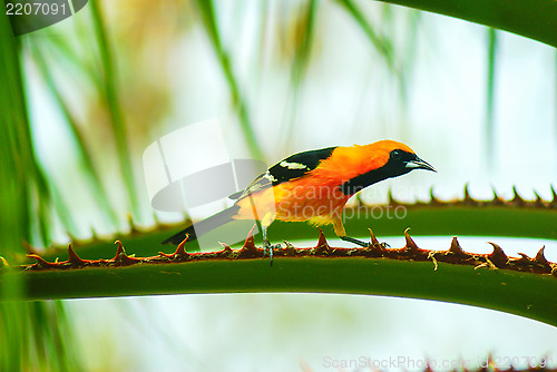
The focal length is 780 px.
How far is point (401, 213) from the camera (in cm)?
46.9
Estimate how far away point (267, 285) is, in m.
0.39
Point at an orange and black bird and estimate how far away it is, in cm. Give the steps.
Location: (312, 187)
Edge pixels: (163, 243), (414, 154)
Apparent span = sqrt((414 - 163)**2 + (243 - 154)**2) = 266 px
Actual span ~ 17.5 cm
Depth = focal length * actual span / apparent span = 780 * 17.5 / 266 = 51.3 cm
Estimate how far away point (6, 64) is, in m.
0.32
